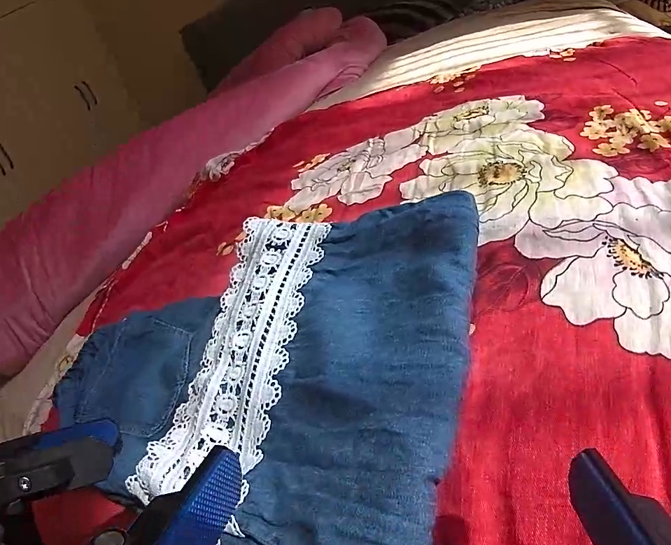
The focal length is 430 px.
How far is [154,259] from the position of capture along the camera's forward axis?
56.3 centimetres

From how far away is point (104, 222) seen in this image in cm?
74.0

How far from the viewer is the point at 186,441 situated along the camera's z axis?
0.217 meters

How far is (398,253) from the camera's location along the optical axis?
9.88 inches

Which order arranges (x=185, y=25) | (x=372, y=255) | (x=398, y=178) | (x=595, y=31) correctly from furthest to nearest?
1. (x=185, y=25)
2. (x=595, y=31)
3. (x=398, y=178)
4. (x=372, y=255)

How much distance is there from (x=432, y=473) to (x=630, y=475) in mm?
78

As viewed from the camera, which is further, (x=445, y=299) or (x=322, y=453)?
(x=445, y=299)

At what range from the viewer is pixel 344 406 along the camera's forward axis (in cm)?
18.7

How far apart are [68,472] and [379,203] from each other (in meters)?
0.306

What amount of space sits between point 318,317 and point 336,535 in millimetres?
118

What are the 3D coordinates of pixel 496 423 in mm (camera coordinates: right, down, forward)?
(67, 63, 163)

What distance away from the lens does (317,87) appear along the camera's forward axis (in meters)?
1.021

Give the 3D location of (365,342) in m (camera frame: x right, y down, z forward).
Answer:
(0.015, 0.035, 0.211)

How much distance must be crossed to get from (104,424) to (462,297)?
0.227m

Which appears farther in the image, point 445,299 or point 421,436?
point 445,299

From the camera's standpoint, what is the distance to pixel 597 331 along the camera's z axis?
0.169 metres

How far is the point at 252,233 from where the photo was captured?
0.298m

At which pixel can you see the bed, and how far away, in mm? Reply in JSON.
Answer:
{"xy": [654, 436], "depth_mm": 121}
